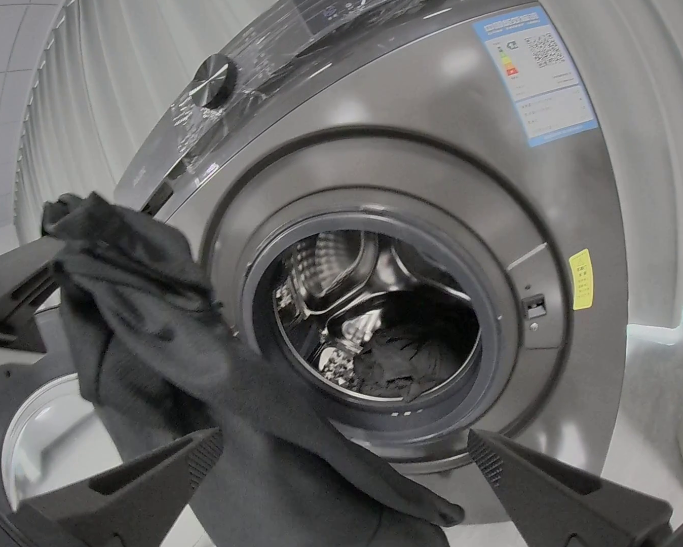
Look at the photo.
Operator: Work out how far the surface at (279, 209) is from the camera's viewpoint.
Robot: Looks like 0.277 meters.
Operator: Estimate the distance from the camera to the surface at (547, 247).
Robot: The surface at (547, 247) sits about 0.194 meters away.
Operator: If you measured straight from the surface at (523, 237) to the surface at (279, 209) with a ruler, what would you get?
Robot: Close to 0.240 meters.
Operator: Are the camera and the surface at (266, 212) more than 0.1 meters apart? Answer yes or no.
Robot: yes
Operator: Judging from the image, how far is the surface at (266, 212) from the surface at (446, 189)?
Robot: Looks like 0.186 meters.
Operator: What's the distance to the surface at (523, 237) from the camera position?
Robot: Roughly 0.202 meters.
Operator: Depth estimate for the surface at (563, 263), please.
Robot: About 0.192 meters.
